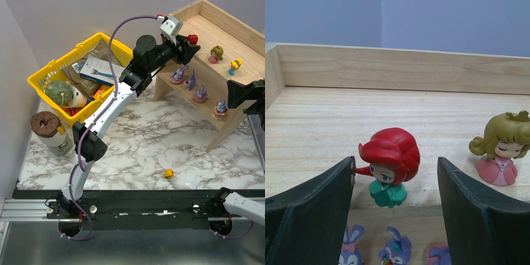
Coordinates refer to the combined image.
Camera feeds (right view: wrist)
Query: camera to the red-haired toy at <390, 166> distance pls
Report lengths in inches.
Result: Approximately 4.6 inches.
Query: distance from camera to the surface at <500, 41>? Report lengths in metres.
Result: 0.611 metres, roughly.
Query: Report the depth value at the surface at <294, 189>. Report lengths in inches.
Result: The surface at <294, 189> sits about 3.6 inches away.
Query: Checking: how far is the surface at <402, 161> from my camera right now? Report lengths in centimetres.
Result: That's 11.8 centimetres.
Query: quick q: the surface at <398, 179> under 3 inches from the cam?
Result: nope
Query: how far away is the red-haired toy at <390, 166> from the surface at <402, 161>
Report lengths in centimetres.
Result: Roughly 0.7 centimetres.
